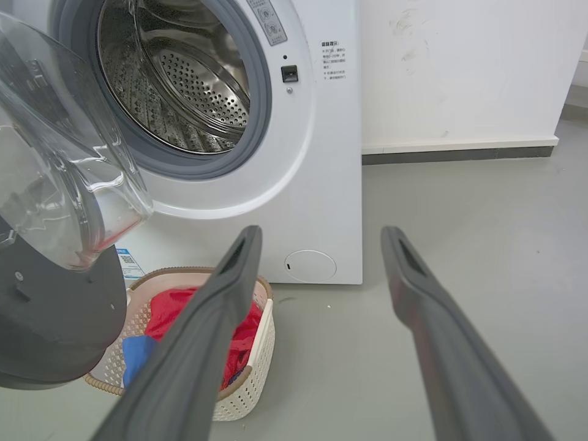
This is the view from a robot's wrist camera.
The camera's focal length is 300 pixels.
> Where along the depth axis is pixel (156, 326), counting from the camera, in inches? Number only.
23.5
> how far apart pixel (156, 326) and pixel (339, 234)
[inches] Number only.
15.5
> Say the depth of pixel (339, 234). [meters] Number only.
0.584
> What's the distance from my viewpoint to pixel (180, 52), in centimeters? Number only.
78.1
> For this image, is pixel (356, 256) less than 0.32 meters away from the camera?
No.
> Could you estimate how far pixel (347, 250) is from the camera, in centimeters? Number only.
60.8
